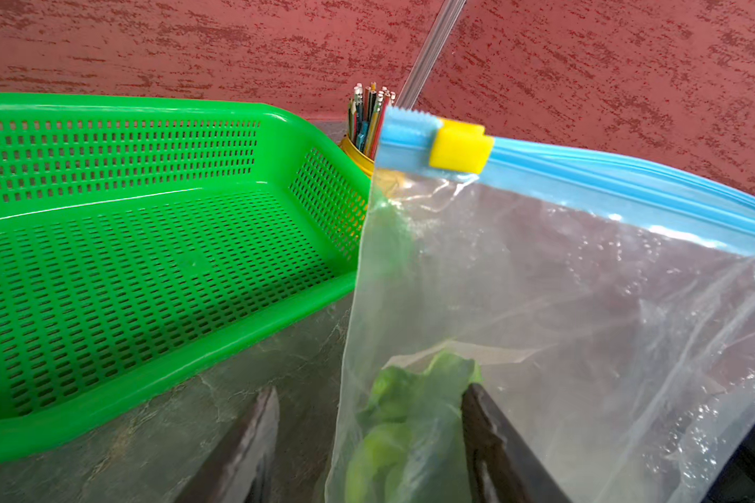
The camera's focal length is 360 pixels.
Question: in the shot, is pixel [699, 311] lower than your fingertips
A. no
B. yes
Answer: A.

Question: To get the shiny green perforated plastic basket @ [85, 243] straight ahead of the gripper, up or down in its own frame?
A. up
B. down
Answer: B.

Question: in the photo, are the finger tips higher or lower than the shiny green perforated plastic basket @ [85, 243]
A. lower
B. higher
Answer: A.

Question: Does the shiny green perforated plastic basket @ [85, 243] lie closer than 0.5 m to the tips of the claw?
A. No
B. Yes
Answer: B.

